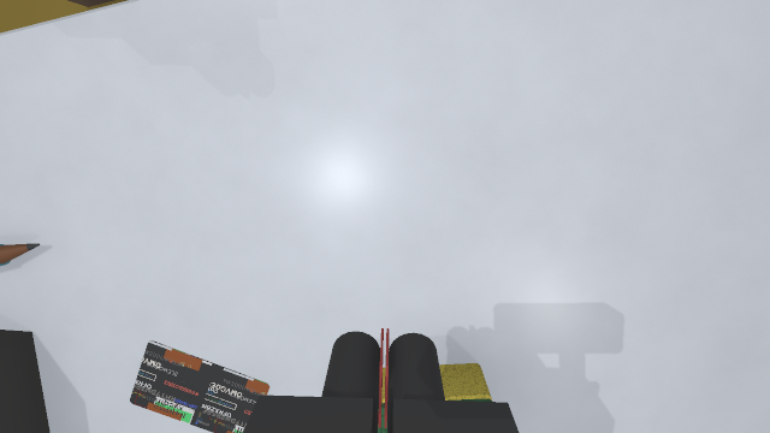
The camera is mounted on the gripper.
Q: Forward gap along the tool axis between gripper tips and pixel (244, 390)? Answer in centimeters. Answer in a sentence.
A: Pixel (244, 390) lies ahead of the gripper tips, along the gripper axis, by 13.0 cm.
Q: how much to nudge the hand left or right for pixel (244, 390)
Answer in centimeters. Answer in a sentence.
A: Compared with the fingertips, pixel (244, 390) sits off to the side by 9.8 cm to the left.
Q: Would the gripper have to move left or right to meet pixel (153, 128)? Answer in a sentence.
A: Aligning the TCP with pixel (153, 128) requires a shift to the left.
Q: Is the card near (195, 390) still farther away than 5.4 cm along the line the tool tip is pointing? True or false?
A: True
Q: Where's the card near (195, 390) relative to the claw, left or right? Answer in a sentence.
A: The card near (195, 390) is positioned to the gripper's left.
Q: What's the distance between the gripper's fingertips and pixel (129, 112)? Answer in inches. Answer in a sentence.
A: The distance from the fingertips to pixel (129, 112) is 8.3 in.
